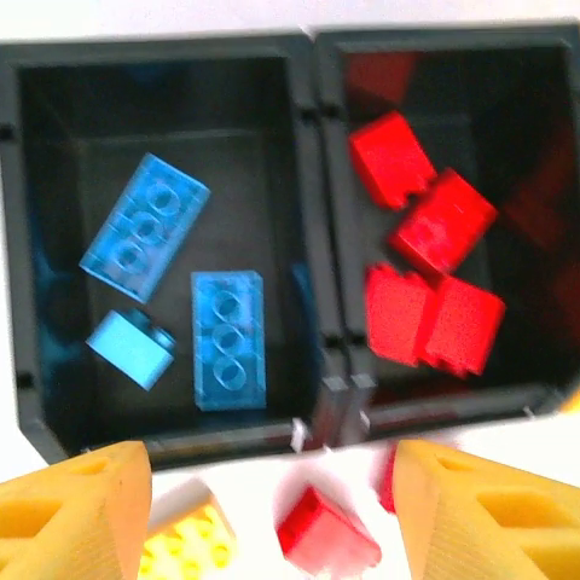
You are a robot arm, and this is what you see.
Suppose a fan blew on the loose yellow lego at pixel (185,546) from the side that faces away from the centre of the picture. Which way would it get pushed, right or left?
Right
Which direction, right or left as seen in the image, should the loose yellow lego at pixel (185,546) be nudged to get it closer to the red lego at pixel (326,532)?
Right
